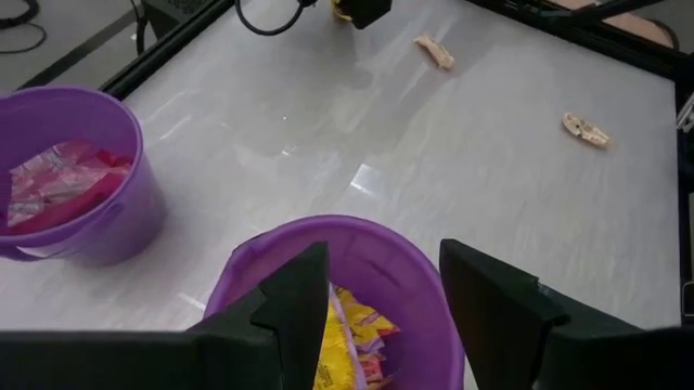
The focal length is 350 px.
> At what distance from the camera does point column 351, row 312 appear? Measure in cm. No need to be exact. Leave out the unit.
29
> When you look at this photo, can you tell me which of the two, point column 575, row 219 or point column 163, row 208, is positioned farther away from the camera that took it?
point column 575, row 219
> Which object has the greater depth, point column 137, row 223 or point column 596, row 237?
point column 596, row 237
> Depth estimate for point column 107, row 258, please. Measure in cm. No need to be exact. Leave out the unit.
32
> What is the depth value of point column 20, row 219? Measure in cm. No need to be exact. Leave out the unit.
30
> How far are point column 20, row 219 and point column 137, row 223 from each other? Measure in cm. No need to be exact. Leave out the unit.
10
